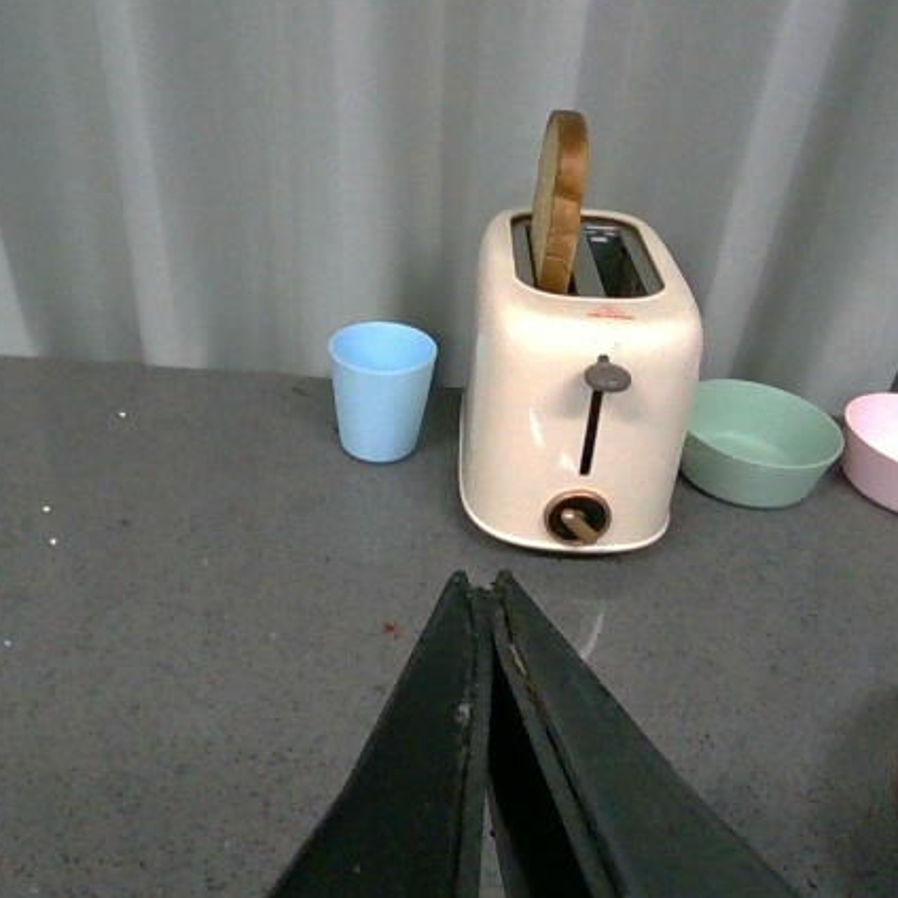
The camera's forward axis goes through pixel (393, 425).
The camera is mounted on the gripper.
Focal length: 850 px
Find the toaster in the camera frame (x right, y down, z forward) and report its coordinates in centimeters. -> [10.2, -1.5, 46.4]
